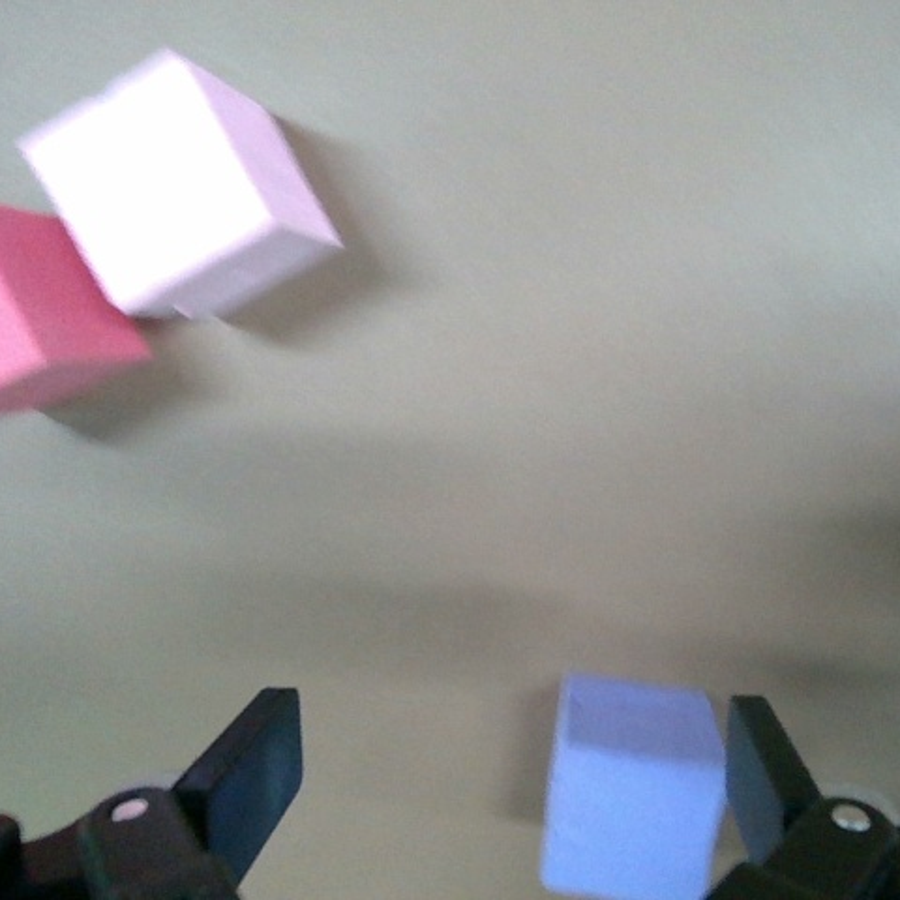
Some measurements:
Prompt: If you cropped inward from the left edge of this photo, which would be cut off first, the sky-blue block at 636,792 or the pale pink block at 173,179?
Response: The pale pink block.

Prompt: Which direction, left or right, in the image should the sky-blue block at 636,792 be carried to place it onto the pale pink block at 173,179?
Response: Left.

